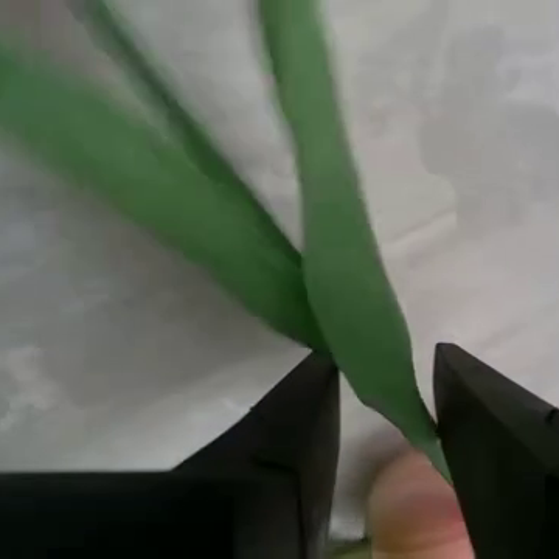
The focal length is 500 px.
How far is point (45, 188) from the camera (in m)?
0.091
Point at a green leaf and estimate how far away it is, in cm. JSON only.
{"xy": [329, 303], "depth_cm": 11.7}
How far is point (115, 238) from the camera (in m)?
0.098
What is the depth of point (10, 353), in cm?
9.4
